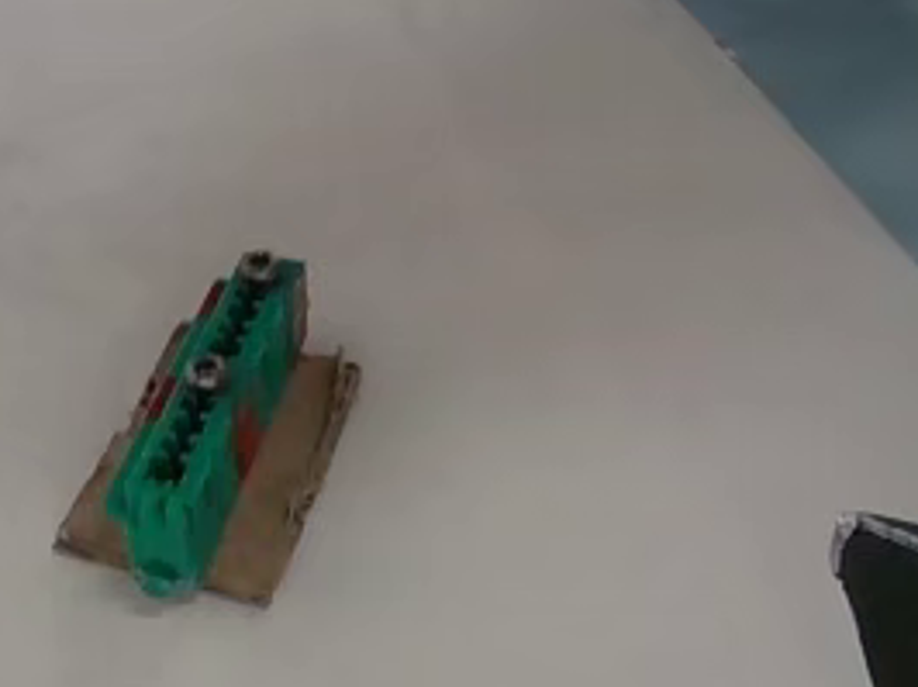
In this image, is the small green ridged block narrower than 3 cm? Yep.
